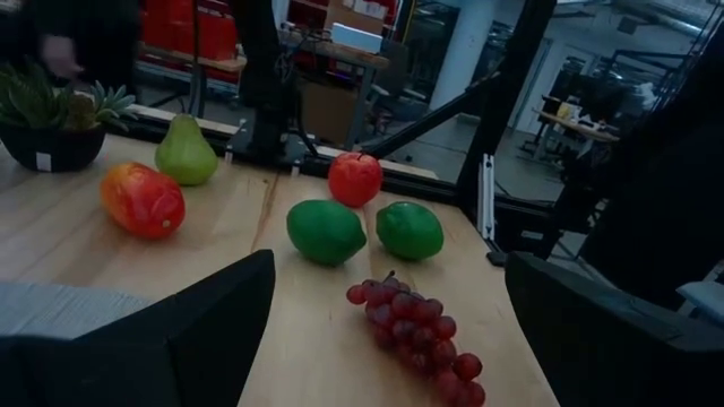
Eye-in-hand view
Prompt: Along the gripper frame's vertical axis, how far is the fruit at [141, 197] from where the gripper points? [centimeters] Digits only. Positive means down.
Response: 5.5

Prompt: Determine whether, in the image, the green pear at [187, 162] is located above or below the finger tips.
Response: above

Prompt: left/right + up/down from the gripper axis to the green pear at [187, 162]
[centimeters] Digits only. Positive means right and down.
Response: [-23.6, 4.9]

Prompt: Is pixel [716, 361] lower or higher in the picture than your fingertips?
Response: lower

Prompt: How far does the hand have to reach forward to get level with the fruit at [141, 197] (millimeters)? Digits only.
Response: 232

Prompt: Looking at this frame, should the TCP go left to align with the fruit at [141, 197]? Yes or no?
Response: yes

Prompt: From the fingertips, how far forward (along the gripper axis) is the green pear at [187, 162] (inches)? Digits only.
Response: 14.0

